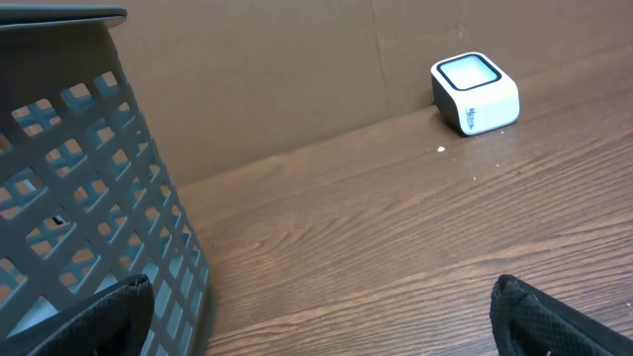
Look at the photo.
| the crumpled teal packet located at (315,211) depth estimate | crumpled teal packet not visible |
| pixel of the basket wall | (90,199) |
